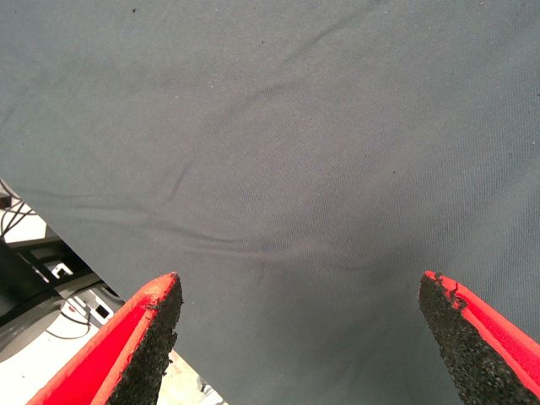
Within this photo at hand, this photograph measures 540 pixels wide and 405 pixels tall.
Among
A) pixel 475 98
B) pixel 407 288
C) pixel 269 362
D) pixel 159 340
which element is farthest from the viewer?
pixel 269 362

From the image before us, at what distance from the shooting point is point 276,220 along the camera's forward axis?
198mm

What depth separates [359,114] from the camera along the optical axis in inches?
7.04

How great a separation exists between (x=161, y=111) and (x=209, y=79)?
1.41 inches

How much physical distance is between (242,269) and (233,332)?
1.79 inches

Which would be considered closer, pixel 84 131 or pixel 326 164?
pixel 326 164

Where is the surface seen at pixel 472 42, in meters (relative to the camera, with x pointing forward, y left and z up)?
(0.164, -0.102, 0.085)

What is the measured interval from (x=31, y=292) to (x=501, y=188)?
0.58m

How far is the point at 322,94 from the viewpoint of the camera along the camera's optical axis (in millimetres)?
180

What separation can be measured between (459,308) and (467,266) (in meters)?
0.13

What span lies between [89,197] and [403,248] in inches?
8.01

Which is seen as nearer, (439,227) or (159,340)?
(159,340)

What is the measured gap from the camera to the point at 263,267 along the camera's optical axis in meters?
0.20

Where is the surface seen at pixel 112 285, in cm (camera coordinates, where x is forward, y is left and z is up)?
(22.7, 11.3, -5.4)

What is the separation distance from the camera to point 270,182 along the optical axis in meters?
0.19

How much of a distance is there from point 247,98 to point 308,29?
0.160 ft

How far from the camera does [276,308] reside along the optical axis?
0.686 feet

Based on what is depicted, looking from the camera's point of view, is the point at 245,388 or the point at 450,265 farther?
the point at 245,388

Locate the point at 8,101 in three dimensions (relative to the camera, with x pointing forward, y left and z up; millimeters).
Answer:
(213, 176, 71)

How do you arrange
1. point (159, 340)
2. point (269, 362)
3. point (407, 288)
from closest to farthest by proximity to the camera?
point (159, 340) < point (407, 288) < point (269, 362)

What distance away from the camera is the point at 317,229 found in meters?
0.20

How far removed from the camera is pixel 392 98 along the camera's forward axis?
0.17 m

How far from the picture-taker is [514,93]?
16.6cm
